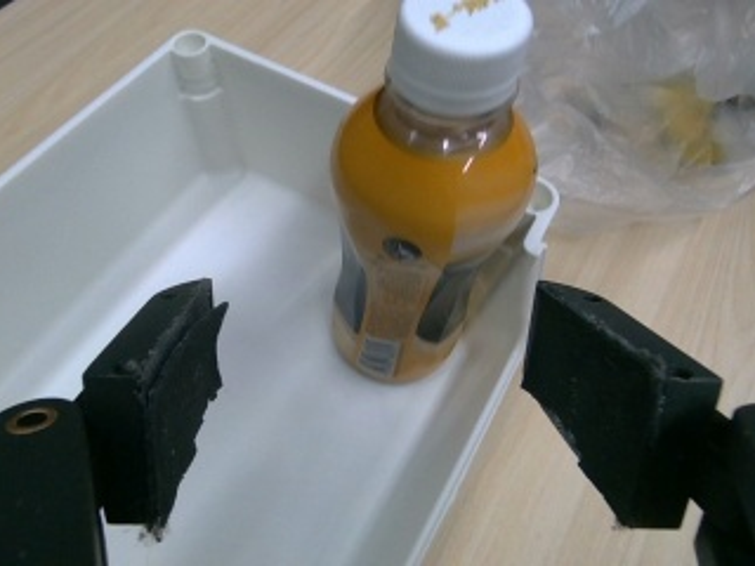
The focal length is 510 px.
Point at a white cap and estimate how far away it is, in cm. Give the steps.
Position in the image: (458, 53)
Edges: (390, 58), (524, 58)
Apparent span = 524 - 390 = 134 px
Physical span ~ 2.9 cm
Distance from the camera = focal length * physical span / apparent span = 510 * 2.9 / 134 = 11.0 cm
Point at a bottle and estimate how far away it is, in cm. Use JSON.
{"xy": [432, 154], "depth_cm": 12.7}
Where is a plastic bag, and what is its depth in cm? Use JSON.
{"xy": [673, 88], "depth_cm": 26.0}
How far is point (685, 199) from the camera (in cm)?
26.0
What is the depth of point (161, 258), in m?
0.280
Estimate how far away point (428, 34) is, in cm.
10.7
